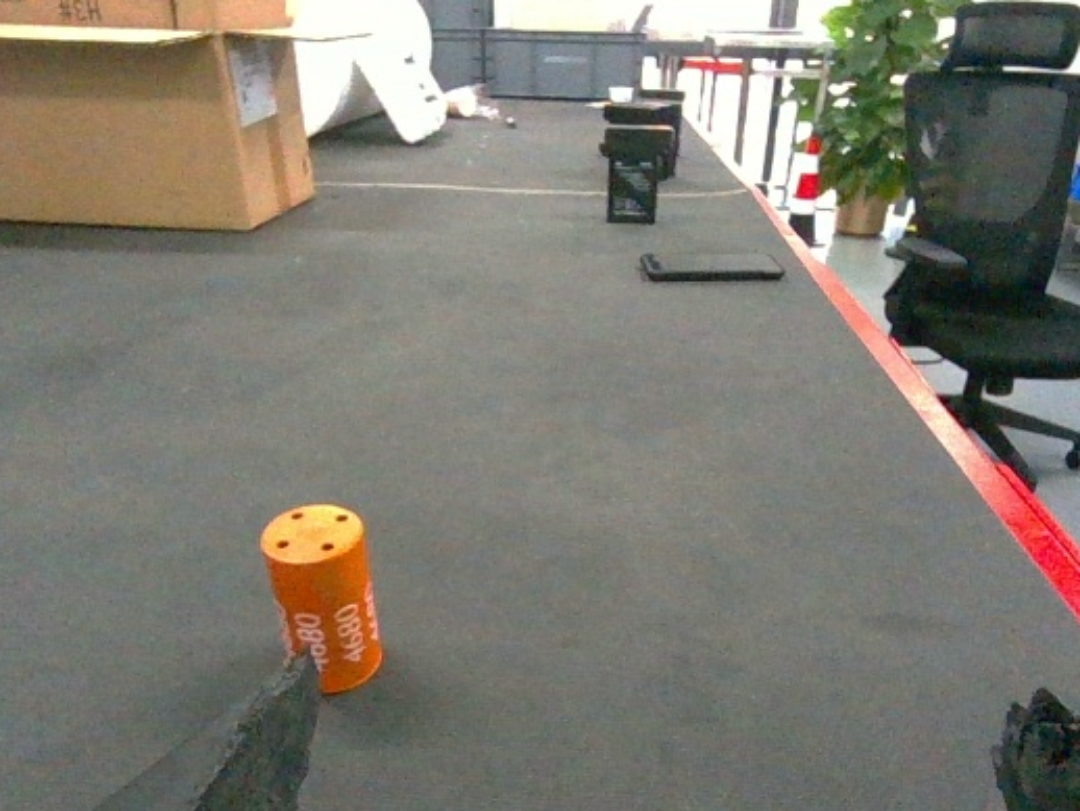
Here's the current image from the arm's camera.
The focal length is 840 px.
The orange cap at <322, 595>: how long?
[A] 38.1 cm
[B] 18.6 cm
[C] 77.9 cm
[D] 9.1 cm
D
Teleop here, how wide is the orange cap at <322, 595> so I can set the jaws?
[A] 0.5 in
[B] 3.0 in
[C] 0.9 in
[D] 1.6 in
D
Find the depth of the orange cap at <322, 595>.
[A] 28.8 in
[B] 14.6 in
B
